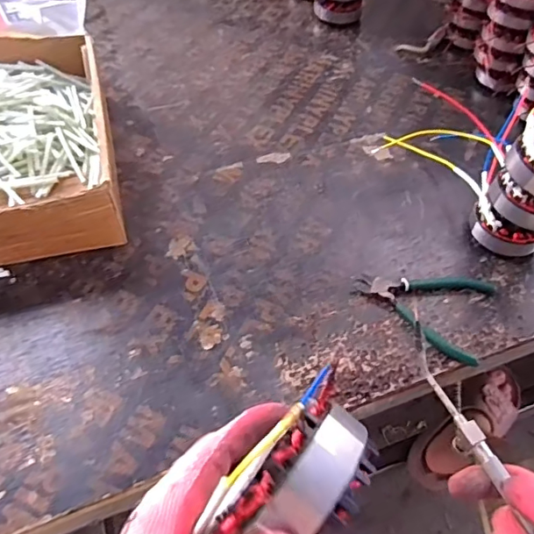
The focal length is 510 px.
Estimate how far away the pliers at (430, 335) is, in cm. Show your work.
Edges: (356, 280), (477, 364)
Actual size parallel to the image plane ≈ 16.2 cm
Size in the image = √((477 - 356)² + (364 - 280)²) = 147 px
Depth = focal length · actual size / size in the image = 510 · 16.2 / 147 = 56.2 cm
